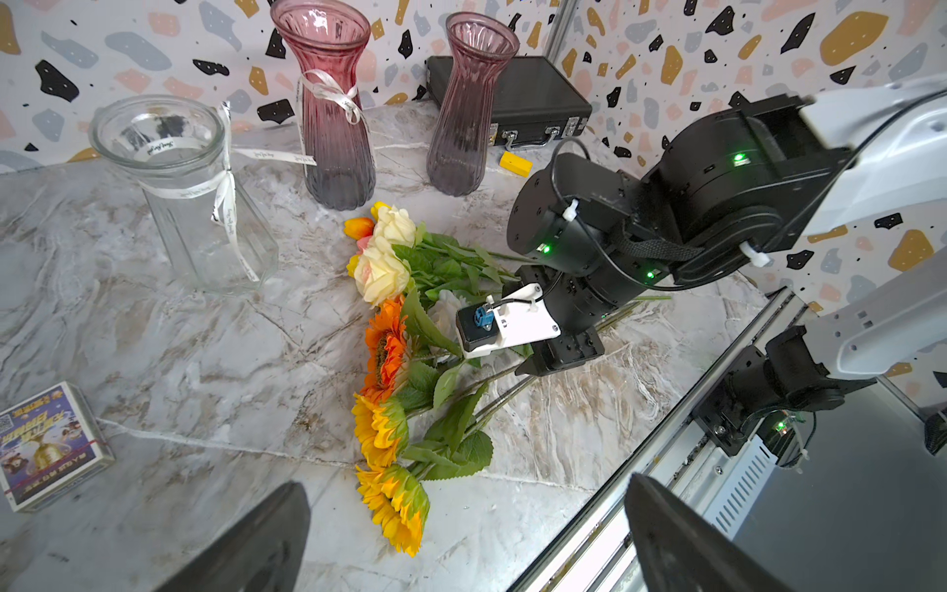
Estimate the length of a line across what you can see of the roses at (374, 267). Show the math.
Real size ≈ 6.0 cm
Endpoints: (363, 250), (393, 296)
Apparent size = sqrt((393 - 363)^2 + (296 - 250)^2) = 55 px
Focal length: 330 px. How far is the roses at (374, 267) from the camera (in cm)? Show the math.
Depth = focal length * real size / apparent size = 330 * 6.0 / 55 = 36.0 cm
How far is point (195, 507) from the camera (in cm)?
30.6
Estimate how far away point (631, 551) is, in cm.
37.4
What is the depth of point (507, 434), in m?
0.40
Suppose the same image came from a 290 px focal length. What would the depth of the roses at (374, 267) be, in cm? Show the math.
Depth = focal length * real size / apparent size = 290 * 6.0 / 55 = 31.6 cm
